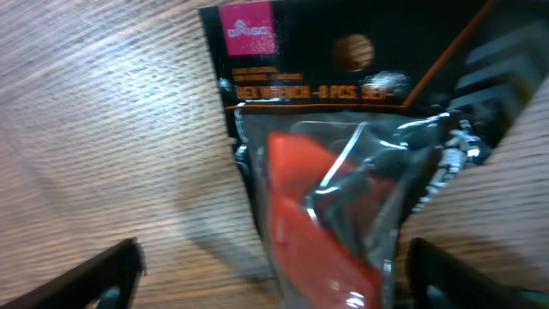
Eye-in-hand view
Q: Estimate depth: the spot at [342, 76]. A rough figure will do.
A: 0.08 meters
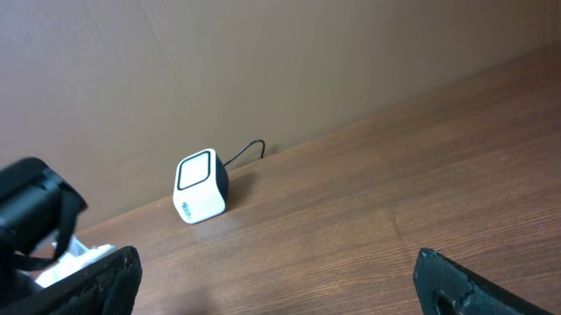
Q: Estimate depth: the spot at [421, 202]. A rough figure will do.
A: 0.34 meters
